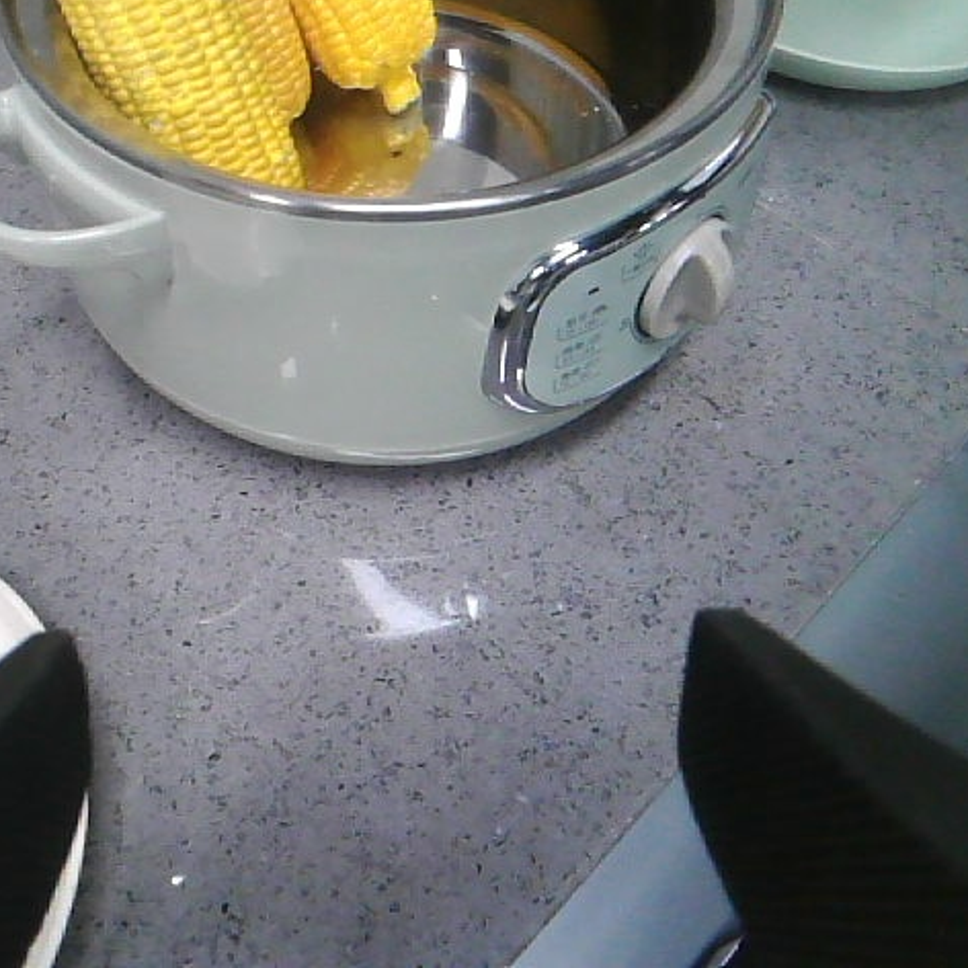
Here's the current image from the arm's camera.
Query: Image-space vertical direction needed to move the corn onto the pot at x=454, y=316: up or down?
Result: down
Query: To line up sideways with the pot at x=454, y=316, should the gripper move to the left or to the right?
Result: right
